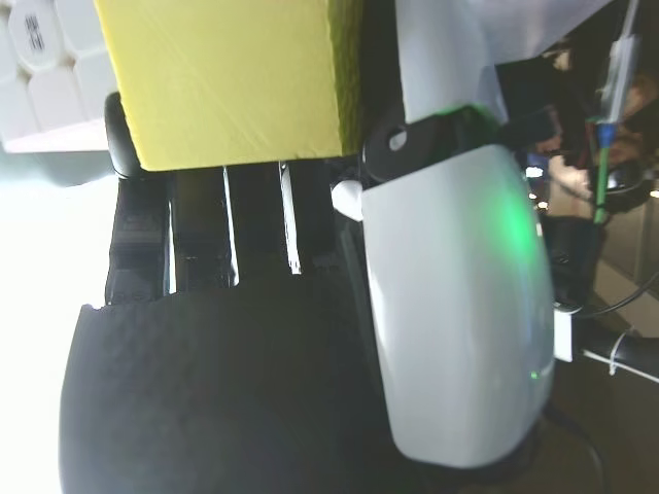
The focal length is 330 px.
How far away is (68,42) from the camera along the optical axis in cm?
14.8

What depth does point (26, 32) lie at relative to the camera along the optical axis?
0.486ft

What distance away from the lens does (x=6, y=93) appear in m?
0.158

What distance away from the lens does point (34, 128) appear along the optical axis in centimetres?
16.4

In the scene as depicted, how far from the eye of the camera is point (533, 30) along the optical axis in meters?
0.394

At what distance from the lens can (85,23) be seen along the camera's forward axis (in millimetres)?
145

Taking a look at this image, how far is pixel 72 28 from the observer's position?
0.146m

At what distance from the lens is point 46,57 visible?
15.1 cm
